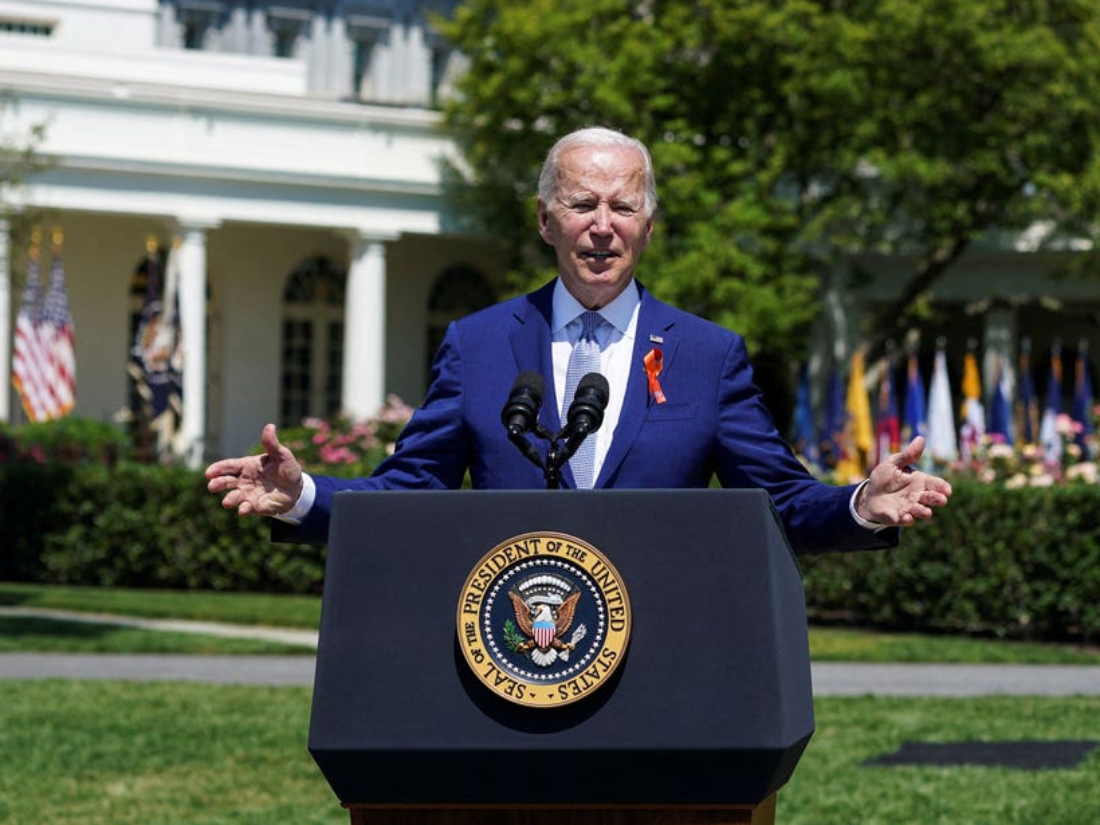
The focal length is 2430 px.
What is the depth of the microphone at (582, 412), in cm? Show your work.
Edges: (598, 372), (577, 444)
True size across the line of sight ~ 14.6 cm
Apparent size = sqrt((598 - 577)**2 + (444 - 372)**2) = 75 px
Depth = focal length * true size / apparent size = 2430 * 14.6 / 75 = 473.0 cm
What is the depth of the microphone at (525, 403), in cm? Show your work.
Edges: (526, 371), (521, 436)
True size across the line of sight ~ 12.9 cm
Apparent size = sqrt((526 - 521)**2 + (436 - 371)**2) = 65 px
Depth = focal length * true size / apparent size = 2430 * 12.9 / 65 = 482.3 cm
